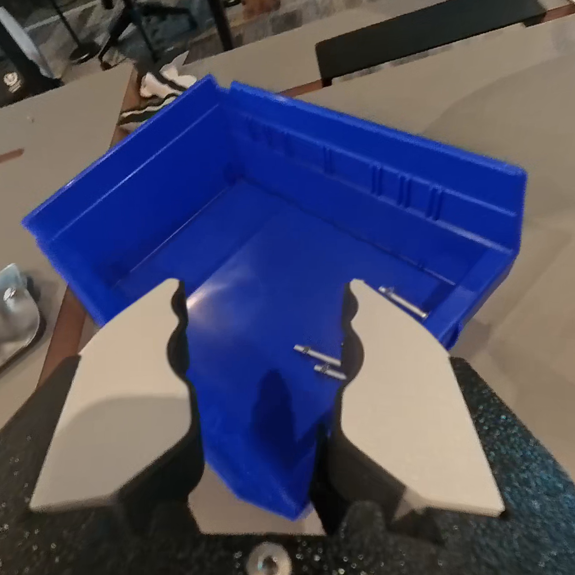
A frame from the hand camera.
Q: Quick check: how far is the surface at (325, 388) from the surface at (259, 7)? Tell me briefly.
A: Just about 2608 mm.
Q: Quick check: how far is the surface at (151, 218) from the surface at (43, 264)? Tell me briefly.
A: Just about 132 mm.
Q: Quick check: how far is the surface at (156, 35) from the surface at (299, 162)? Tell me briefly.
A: Just about 2809 mm.
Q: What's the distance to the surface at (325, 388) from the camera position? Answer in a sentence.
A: The surface at (325, 388) sits about 263 mm away.
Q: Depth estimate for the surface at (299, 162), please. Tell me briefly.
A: About 321 mm.
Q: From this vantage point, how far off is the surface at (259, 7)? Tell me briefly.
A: About 2243 mm.
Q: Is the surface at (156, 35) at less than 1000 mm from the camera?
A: No.
